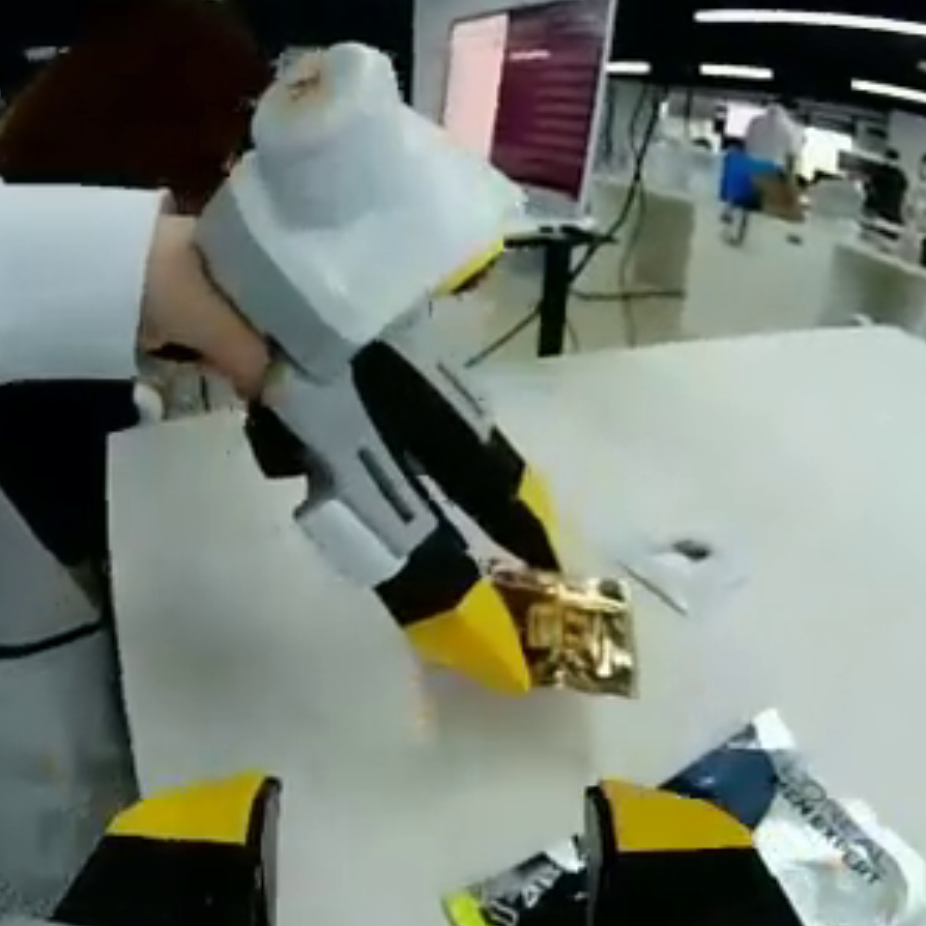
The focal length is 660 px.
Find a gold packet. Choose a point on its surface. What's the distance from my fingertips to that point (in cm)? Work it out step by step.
Where the fingertips would meet: pixel (474, 746), depth ≈ 12.8 cm
Gold packet: pixel (576, 629), depth ≈ 23.7 cm
Ahead = object depth - fingertip depth = 23.7 - 12.8 = 10.9 cm
Right of the fingertips ≈ 4.7 cm
Down from the fingertips ≈ 0.1 cm
Straight-line distance = sqrt(ahead^2 + right^2 + down^2) = sqrt(10.9^2 + 4.7^2 + 0.1^2) = 11.9 cm
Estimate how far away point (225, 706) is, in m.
0.26
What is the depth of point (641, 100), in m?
4.50
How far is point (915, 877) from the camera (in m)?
0.16
